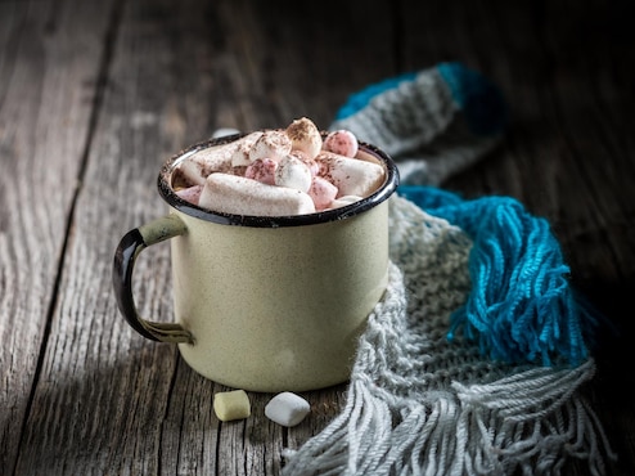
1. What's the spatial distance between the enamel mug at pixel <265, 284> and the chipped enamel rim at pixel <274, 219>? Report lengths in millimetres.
29 mm.
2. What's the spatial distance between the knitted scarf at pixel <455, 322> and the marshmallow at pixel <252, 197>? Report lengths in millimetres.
109 mm.
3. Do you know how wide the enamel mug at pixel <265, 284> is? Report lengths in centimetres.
9.8 cm.
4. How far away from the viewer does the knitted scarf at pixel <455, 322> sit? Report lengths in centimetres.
65.8 cm.
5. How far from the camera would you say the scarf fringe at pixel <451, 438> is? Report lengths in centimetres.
59.8 cm.
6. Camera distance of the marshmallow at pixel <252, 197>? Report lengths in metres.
0.607 m.
